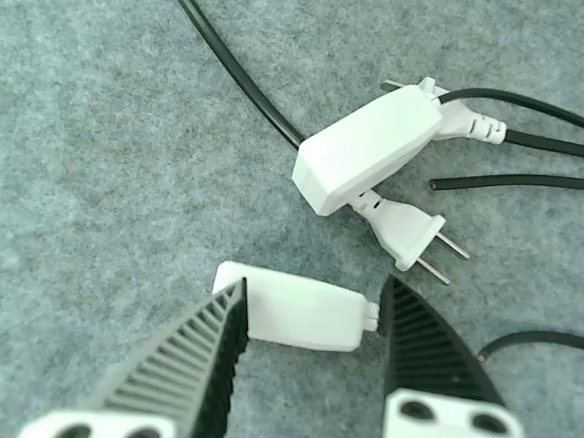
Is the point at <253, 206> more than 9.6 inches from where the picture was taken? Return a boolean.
False
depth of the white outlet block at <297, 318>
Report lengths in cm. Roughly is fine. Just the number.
13
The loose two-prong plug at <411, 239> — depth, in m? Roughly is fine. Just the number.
0.15
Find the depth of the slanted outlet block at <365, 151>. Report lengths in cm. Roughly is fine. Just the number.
14
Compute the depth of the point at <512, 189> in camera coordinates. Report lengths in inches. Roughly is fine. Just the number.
7
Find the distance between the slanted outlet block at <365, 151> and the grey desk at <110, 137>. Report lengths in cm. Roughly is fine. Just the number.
10
